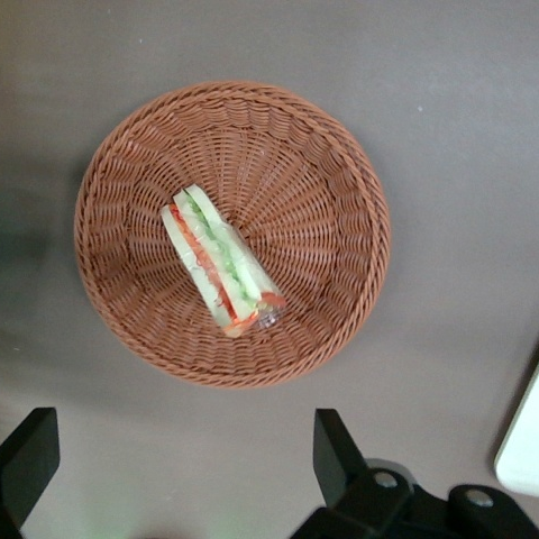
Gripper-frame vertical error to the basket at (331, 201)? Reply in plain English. Move 3.1 inches up.
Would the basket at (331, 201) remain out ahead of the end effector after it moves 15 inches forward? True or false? False.
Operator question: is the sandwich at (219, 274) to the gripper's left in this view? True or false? False.
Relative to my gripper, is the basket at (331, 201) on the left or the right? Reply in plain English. Right, as far as I can tell.
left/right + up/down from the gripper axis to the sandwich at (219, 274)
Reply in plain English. Shift 0.4 inches right and 0.8 inches up.
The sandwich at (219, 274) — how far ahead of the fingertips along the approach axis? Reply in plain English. Roughly 7.9 inches.
